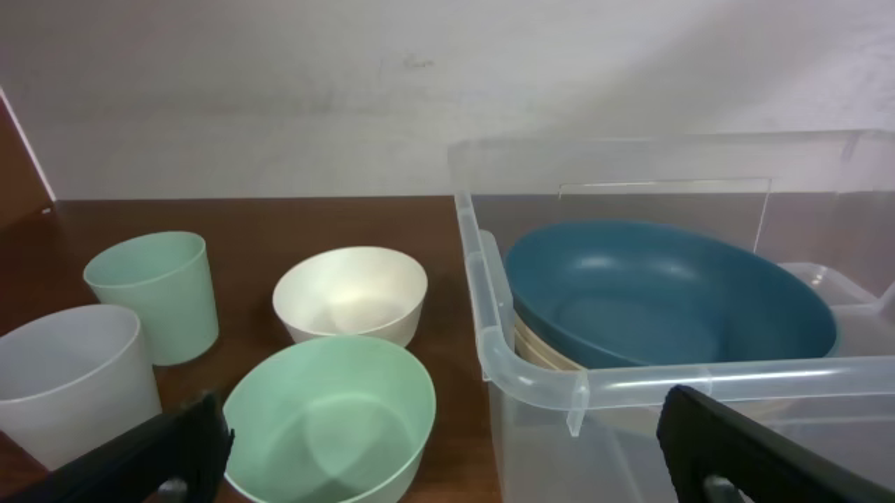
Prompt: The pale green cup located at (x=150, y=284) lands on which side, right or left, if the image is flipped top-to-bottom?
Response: Left.

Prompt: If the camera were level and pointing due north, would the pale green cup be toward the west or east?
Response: West.

